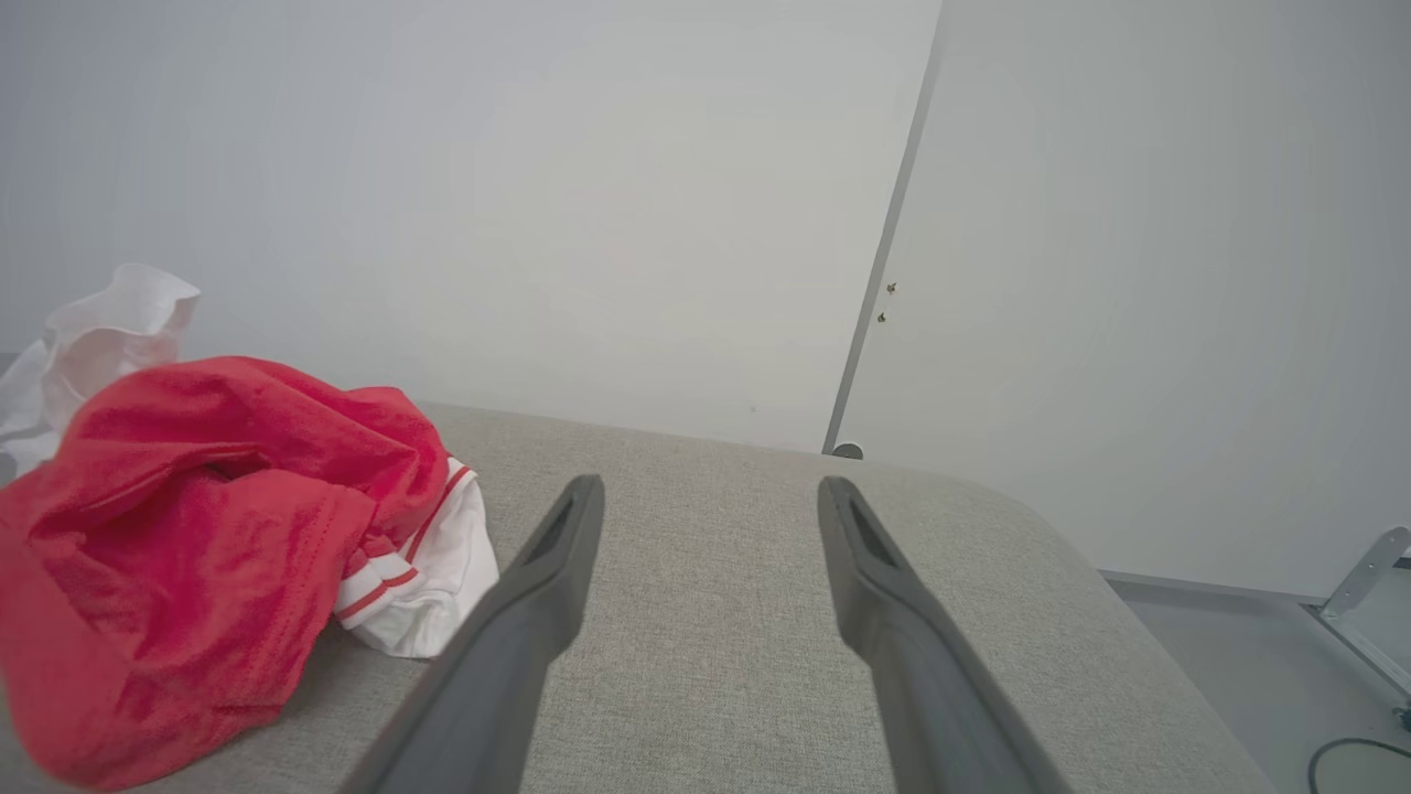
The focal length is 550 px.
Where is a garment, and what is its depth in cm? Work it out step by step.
Pixel: (197, 530)
Endpoints: (139, 372), (288, 698)
Size in pixels = √((288 − 139)² + (698 − 372)²) = 358 px
Physical size ≈ 13.0 cm
Depth = focal length × physical size / size in pixels = 550 × 13.0 / 358 = 20.0 cm
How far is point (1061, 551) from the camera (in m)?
0.418
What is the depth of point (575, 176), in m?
0.557
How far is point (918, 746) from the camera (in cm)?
6.4
